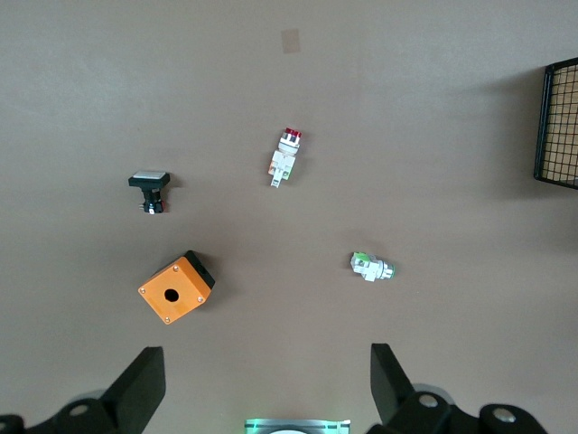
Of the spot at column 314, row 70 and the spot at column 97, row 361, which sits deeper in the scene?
spot at column 97, row 361
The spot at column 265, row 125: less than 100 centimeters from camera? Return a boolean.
true
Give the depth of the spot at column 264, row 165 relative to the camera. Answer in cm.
52.2
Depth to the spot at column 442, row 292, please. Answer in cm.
56.9
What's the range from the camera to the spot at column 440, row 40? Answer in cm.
46.6
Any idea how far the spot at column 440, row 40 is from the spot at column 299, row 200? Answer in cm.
29.1
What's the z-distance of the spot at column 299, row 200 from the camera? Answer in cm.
53.5
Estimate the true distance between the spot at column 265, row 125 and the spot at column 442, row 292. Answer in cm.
38.7
